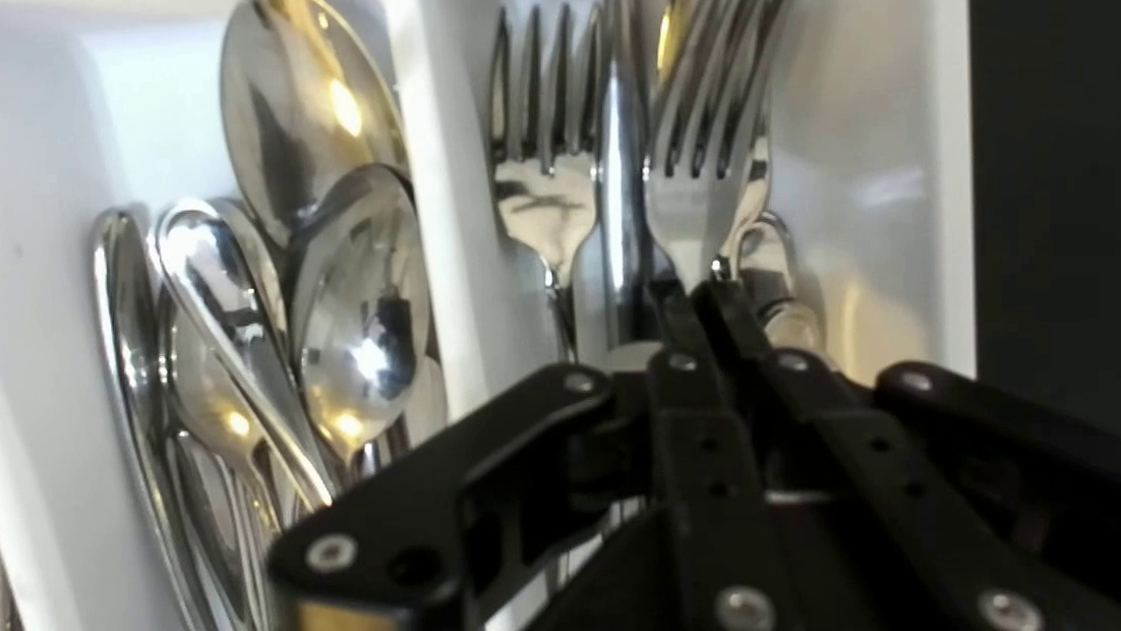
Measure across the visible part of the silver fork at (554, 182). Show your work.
Actual size ≈ 2.3 cm
Edge pixels: (493, 181), (594, 183)
Size in pixels = √((594 - 493)² + (183 - 181)²) = 101 px
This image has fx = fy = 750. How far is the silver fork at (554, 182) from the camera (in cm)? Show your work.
Distance = focal length × actual size / size in pixels = 750 × 2.3 / 101 = 17.1 cm
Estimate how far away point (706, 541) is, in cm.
7.7
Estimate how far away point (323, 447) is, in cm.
17.4
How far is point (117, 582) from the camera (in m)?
0.173
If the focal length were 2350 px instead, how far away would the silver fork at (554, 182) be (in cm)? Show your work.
Distance = focal length × actual size / size in pixels = 2350 × 2.3 / 101 = 53.5 cm
